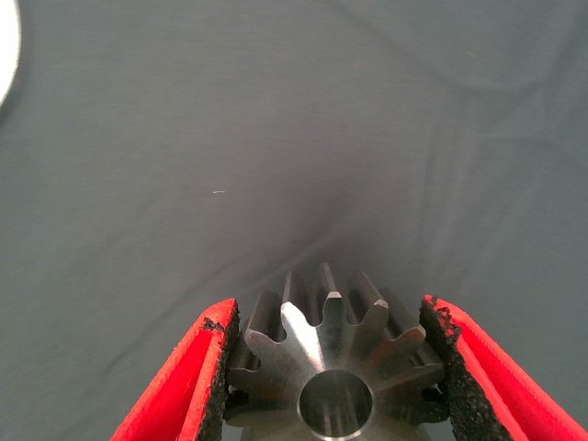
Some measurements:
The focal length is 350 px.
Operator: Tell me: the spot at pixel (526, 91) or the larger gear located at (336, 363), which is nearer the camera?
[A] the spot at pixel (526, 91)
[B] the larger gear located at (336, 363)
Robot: B
